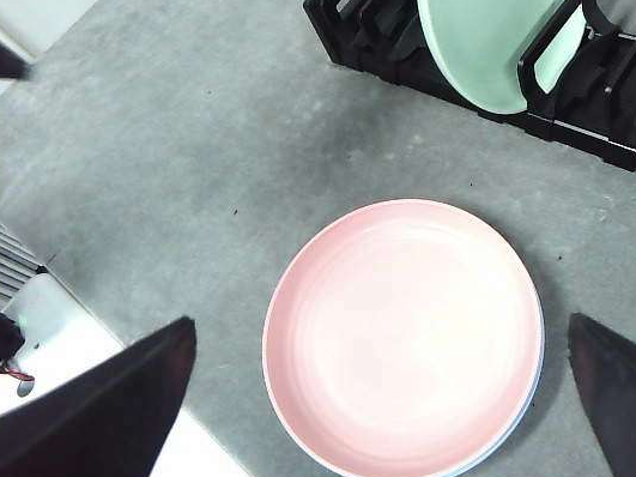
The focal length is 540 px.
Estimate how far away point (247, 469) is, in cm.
39.5
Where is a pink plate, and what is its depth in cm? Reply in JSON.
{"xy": [403, 331], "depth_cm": 40.2}
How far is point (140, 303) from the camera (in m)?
0.499
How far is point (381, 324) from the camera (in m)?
0.409
